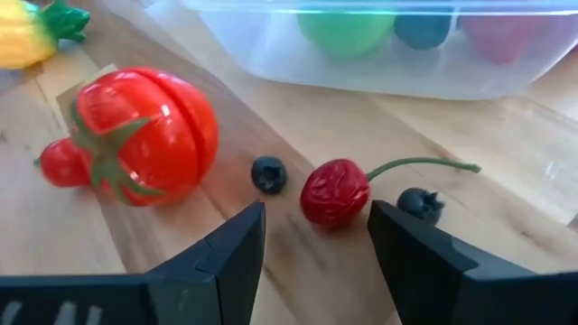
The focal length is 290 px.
The arm's lateral step to align the jaws with the dark berry located at x=267, y=170 is 2.1cm to the left.
Looking down the gripper's axis, the fingertips are behind the dark berry located at x=267, y=170 by 1.7cm.
